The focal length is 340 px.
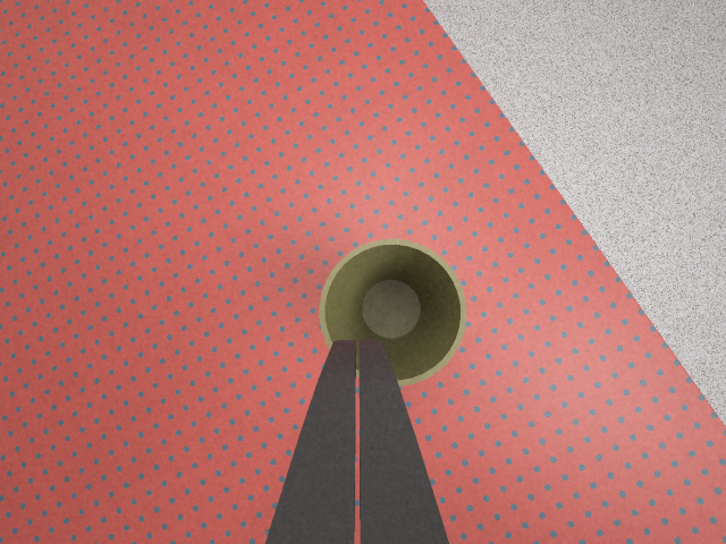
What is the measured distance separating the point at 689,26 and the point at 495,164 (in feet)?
5.236

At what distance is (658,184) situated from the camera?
1.153m

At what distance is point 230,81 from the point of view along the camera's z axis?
306 mm

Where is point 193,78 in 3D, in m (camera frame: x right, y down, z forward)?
(-0.155, -0.177, 0.309)

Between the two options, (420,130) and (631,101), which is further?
(631,101)

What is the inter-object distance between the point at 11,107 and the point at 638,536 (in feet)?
2.108

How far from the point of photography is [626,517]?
9.72 inches

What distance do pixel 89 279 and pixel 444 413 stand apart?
324 millimetres

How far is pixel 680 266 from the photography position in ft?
3.681

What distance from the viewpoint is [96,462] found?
0.282 m

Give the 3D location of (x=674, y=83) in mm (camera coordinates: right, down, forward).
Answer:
(1090, -661, 1181)

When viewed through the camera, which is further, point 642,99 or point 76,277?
point 642,99

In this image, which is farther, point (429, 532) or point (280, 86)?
point (280, 86)

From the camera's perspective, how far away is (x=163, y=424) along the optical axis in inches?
11.04

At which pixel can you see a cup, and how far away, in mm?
[396, 306], 271 mm

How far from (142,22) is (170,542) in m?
0.459

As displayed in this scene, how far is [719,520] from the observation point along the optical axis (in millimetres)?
242

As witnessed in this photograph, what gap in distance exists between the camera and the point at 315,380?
274 mm
